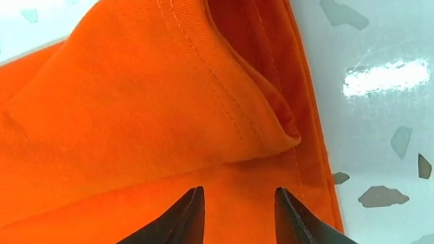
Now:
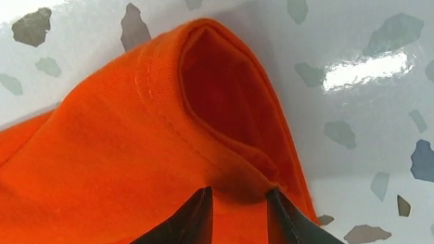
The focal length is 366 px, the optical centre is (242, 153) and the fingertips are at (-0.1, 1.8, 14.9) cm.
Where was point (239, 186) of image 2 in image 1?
[254, 130]
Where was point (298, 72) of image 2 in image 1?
[322, 9]
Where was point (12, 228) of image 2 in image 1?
[18, 164]
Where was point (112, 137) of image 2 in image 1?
[126, 69]
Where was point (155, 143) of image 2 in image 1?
[169, 78]
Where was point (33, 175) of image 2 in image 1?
[42, 110]
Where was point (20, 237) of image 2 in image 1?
[26, 177]
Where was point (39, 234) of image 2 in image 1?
[44, 175]
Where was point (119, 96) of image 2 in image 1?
[136, 20]
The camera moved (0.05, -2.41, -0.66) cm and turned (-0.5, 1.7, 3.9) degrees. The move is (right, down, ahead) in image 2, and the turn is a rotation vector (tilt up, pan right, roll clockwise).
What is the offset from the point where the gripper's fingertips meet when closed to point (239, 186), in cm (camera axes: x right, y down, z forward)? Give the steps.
Match in image 1: (254, 130)
Lens distortion: small
Without the rotation = (254, 130) rotated by (0.5, -1.7, -3.9) degrees = (241, 126)
Shift in y = 126 − 186 = -60 px
Pixels from centre = 126 − 153 = -27 px
Depth = (focal length × move down − pixels from centre × move ahead) / shift = (366 × (-2.41) − (-27) × (-0.66)) / (-60) = (-882.06 − 17.82) / (-60) = -899.88 / (-60) = 15.0 cm
Right of the camera = (x − centre x) × depth / focal length = (239 − 242) × 15.0 / 366 = -0.1 cm
Down from the camera = (y − centre y) × depth / focal length = (186 − 153) × 15.0 / 366 = 1.4 cm
Offset = (right, down, depth) − fingertips = (-0.1, 1.4, 15.0) − (-0.1, 1.8, 14.9) = (0.0, -0.4, 0.1) cm
If I closed now, would that point be between the fingertips? yes
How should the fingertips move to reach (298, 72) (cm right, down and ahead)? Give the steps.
Match in image 1: (322, 9)
Lens distortion: small
Without the rotation = (322, 9) rotated by (0.5, -1.7, -3.9) degrees = (301, 1)
Shift in y = 1 − 72 = -71 px
Pixels from centre = 1 − 153 = -152 px
Depth = (focal length × move down − pixels from centre × move ahead) / shift = (366 × (-2.41) − (-152) × (-0.66)) / (-71) = (-882.06 − 100.32) / (-71) = -982.38 / (-71) = 13.8 cm
Right of the camera = (x − centre x) × depth / focal length = (298 − 242) × 13.8 / 366 = 2.1 cm
Down from the camera = (y − centre y) × depth / focal length = (72 − 153) × 13.8 / 366 = -3.1 cm
Offset = (right, down, depth) − fingertips = (2.1, -3.1, 13.8) − (-0.1, 1.8, 14.9) = (2.2, -4.9, -1.1) cm
If I closed now, would that point be between the fingertips? no
